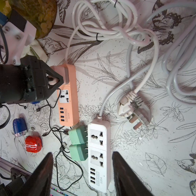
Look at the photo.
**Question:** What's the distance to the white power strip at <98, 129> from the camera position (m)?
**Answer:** 0.262

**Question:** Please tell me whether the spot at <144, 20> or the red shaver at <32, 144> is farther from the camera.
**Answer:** red shaver at <32, 144>

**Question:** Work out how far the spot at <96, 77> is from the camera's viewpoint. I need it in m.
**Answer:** 0.284

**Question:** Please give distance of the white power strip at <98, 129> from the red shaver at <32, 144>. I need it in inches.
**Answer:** 10.8

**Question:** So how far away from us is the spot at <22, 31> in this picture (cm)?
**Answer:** 17.4

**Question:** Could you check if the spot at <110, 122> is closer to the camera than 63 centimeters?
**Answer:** Yep

